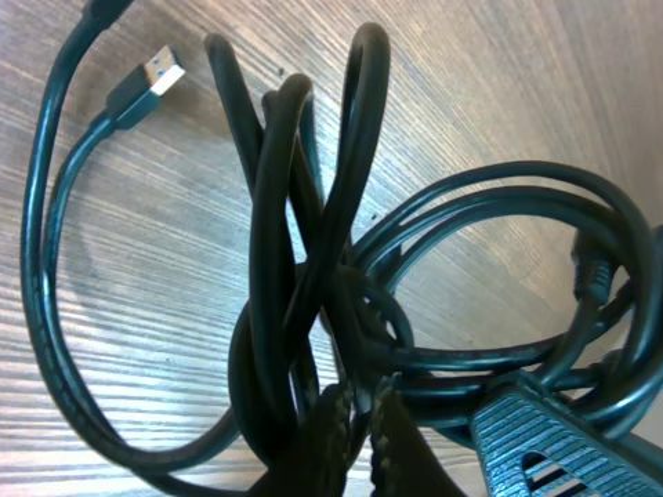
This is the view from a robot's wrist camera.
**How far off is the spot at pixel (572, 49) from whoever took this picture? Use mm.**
304 mm

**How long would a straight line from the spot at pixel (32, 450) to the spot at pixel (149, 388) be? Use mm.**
60 mm

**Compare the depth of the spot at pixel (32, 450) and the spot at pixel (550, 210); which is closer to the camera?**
the spot at pixel (550, 210)

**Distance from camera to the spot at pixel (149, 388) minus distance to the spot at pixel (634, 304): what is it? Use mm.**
146 mm

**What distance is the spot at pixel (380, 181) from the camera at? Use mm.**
273 mm

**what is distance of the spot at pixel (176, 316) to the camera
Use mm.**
245 mm

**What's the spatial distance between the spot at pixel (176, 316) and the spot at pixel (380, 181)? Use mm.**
139 mm

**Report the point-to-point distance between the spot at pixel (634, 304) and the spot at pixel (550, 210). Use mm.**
36 mm

